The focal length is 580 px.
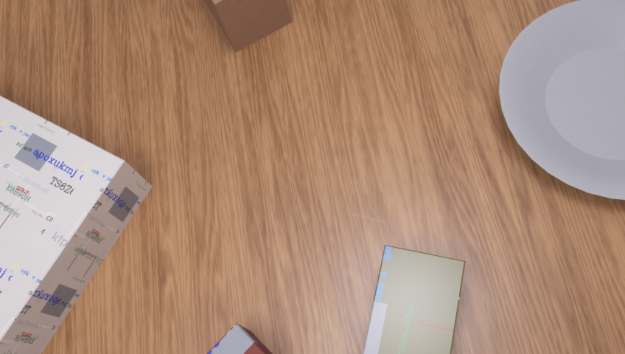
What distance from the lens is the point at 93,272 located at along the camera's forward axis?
45.6 cm

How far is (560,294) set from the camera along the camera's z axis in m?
0.407

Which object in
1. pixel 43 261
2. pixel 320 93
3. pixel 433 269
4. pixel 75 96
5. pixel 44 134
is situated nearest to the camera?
pixel 433 269

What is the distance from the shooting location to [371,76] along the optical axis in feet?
1.612

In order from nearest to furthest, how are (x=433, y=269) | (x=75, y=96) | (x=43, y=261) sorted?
(x=433, y=269) → (x=43, y=261) → (x=75, y=96)

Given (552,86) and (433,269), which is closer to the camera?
(433,269)

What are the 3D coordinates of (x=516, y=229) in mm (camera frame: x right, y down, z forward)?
(150, 39, 428)

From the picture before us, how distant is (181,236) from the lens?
0.460 m

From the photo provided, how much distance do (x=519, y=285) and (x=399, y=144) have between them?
139 millimetres

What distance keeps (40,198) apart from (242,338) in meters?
0.183

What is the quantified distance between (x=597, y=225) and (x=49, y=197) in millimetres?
399

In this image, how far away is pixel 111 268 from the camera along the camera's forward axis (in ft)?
1.503

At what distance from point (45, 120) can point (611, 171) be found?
427 mm

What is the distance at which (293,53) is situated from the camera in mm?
510

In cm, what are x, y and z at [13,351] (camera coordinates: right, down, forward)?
(-20.9, 12.2, 40.8)

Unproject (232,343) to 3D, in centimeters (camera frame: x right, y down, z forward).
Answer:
(-5.2, 10.9, 38.0)

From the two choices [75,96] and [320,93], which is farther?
[75,96]

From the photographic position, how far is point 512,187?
0.440 metres

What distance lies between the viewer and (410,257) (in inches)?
14.73

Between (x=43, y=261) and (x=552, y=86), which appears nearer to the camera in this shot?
(x=43, y=261)

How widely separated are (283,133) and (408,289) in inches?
7.02

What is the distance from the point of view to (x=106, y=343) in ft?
1.431

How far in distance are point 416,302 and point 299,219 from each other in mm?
125
